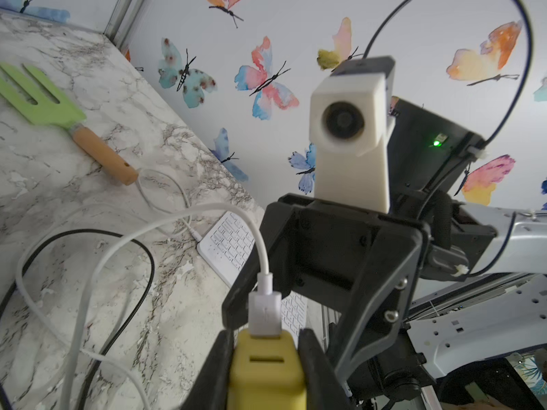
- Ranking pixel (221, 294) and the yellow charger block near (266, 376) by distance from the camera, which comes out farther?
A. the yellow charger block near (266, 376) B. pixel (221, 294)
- B. pixel (221, 294)
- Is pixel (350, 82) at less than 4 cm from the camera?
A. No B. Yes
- A. No
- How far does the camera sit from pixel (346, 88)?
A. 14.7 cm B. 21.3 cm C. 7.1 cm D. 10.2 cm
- D. 10.2 cm
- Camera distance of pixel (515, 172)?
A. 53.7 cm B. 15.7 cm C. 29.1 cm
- A. 53.7 cm
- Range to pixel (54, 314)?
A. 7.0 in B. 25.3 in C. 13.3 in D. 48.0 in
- A. 7.0 in
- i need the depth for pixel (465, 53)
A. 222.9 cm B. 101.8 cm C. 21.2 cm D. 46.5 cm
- D. 46.5 cm
